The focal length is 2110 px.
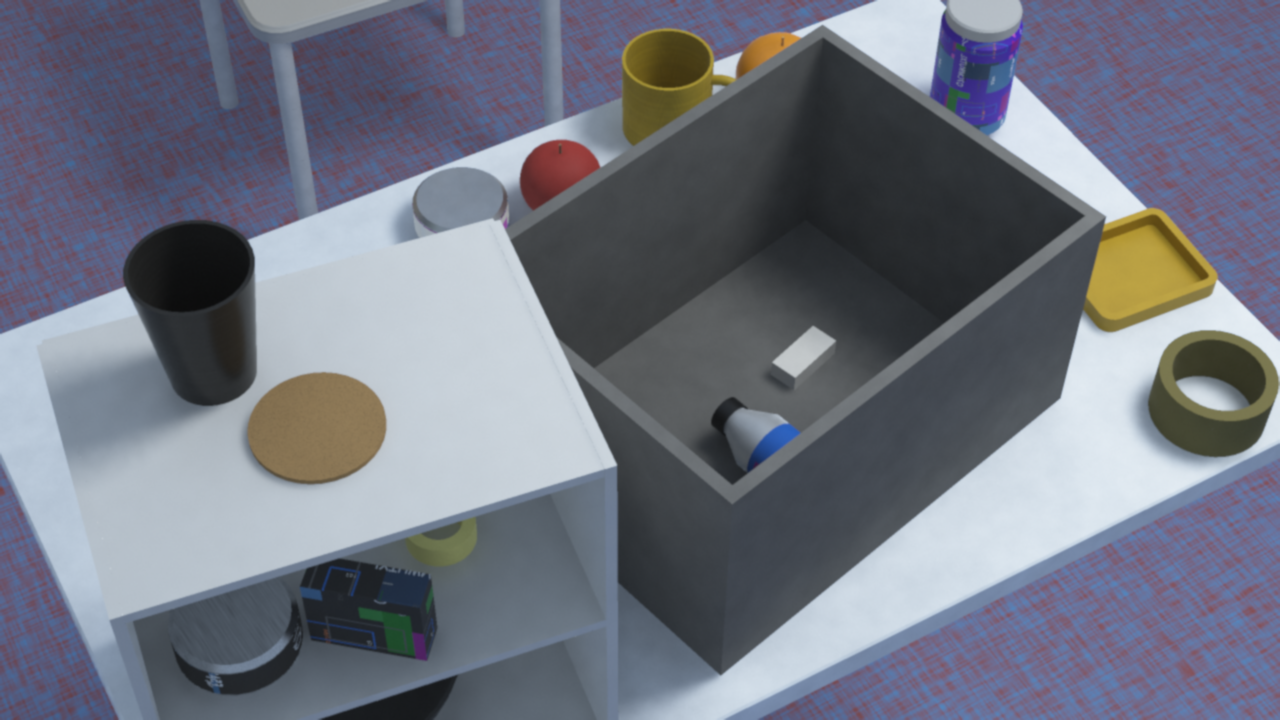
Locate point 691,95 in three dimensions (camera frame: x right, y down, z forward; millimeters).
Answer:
(47, -239, 1906)

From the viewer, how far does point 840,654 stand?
161.0 cm

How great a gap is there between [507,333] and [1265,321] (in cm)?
188.3

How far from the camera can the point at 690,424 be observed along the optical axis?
5.740 ft

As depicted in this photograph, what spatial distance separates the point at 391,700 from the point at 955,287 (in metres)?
0.591

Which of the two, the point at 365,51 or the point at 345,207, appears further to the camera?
the point at 365,51

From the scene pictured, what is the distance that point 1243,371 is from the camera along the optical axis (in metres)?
1.762

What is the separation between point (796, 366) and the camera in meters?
1.769

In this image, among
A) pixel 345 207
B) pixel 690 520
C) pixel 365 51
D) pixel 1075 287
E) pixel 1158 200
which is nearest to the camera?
pixel 690 520

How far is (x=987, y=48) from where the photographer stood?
1.885 m

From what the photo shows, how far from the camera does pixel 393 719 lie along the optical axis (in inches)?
61.21

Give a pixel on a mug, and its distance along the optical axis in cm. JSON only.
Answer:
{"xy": [664, 69], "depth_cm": 198.1}

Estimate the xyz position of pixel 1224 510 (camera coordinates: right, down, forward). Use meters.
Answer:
(0.767, 0.197, 2.763)

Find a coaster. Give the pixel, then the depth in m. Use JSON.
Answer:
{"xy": [317, 428], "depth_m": 1.306}

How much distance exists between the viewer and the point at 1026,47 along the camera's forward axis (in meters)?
3.346

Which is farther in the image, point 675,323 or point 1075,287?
point 675,323

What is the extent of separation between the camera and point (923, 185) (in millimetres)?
1740

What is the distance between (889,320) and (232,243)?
0.711 metres

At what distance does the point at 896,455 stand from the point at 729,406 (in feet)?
0.574
